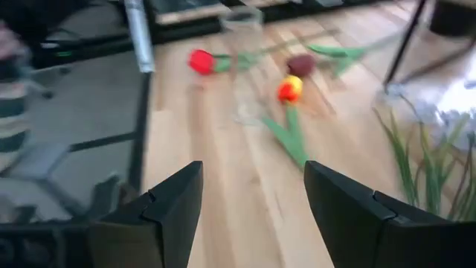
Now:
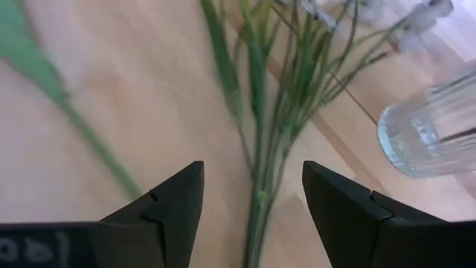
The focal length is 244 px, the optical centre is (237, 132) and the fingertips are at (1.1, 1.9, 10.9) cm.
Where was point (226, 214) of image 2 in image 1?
out of view
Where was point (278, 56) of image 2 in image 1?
[453, 186]
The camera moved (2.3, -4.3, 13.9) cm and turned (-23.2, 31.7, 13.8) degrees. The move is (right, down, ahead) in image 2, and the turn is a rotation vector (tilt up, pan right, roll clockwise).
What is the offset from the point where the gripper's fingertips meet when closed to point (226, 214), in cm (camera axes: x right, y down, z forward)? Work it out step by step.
In image 1: out of view, so can't triangulate
Estimated depth ≈ 14.1 cm
Right of the camera = (x − centre x) × depth / focal length = (226 − 237) × 14.1 / 244 = -0.6 cm
Down from the camera = (y − centre y) × depth / focal length = (214 − 132) × 14.1 / 244 = 4.7 cm
From the fingertips = (right, down, depth) − fingertips = (-0.6, 4.7, 14.1) − (1.1, 1.9, 10.9) = (-1.7, 2.8, 3.2) cm
Between the fingers? no
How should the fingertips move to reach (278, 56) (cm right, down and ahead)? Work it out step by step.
In image 1: (453, 186)
Lens distortion: small
With the camera's turn undone = (453, 186) rotated by (23.2, -31.7, -13.8) degrees = (276, 56)
Parallax in x = 276 − 278 = -2 px, too small to triangulate
Estimated depth ≈ 18.4 cm
Right of the camera = (x − centre x) × depth / focal length = (278 − 237) × 18.4 / 244 = 3.1 cm
Down from the camera = (y − centre y) × depth / focal length = (56 − 132) × 18.4 / 244 = -5.7 cm
From the fingertips = (right, down, depth) − fingertips = (3.1, -5.7, 18.4) − (1.1, 1.9, 10.9) = (2.0, -7.6, 7.5) cm
Between the fingers? no
